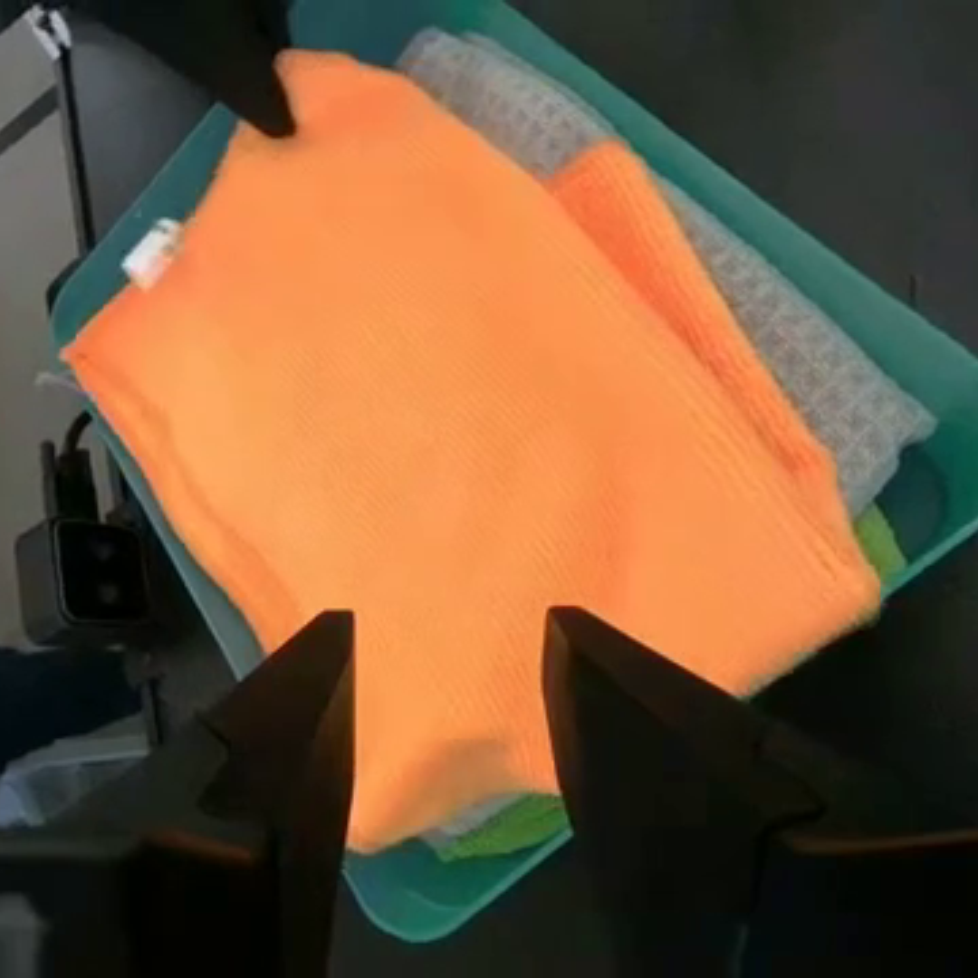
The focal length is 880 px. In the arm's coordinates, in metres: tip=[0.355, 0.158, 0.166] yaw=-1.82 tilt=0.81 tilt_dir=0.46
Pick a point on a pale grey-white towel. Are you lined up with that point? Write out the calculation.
Pale grey-white towel: pixel (767, 327)
Spot straight below the gripper: (672, 663)
Gap right in the image ≈ 0.024 m
Gap up in the image ≈ 0.077 m
Image right, in the arm's axes = (cos(yaw), sin(yaw)) = (cos(-1.82), sin(-1.82)) = (-0.247, -0.969)
Image up, in the arm's axes = (-sin(yaw), cos(yaw)) = (0.969, -0.247)
Move = gap right · image right + gap up · image up = 0.024 · (-0.247, -0.969) + 0.077 · (0.969, -0.247) = (0.069, -0.042) m
New position = tip + move = (0.355, 0.158) + (0.069, -0.042) = (0.424, 0.116) m
Distance to move = √(0.069² + (-0.042)²) = 0.081 m
Lined up (within 0.02 m)? 0.081 ≥ 0.02, so no
